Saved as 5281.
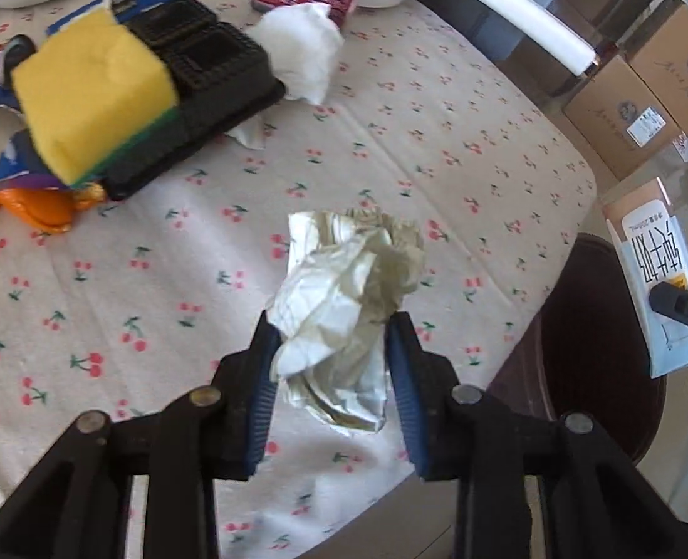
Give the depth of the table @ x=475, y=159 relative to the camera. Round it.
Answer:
28 cm
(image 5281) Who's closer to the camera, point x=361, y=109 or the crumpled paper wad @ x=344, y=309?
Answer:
the crumpled paper wad @ x=344, y=309
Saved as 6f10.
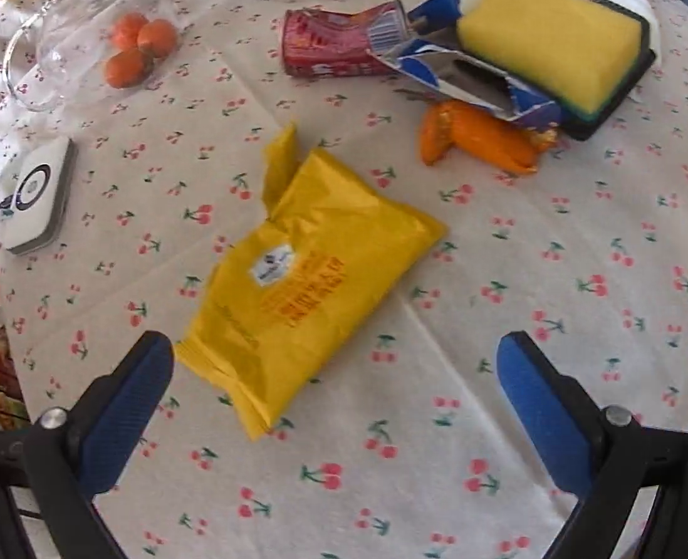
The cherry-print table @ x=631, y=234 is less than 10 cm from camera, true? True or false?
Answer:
false
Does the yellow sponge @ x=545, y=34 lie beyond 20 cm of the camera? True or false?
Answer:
false
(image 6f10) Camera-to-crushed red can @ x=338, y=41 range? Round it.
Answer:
21 cm
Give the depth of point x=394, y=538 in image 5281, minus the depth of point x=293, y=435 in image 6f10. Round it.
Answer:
30 cm
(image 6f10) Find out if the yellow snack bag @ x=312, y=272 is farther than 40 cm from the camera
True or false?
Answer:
false
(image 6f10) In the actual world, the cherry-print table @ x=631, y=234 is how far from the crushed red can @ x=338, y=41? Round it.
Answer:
21 cm
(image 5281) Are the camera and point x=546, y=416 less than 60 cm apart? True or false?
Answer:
true
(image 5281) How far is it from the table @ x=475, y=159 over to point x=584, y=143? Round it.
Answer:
105 cm
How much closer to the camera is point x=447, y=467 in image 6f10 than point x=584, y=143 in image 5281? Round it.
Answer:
87 cm
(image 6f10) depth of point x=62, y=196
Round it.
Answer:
22 cm
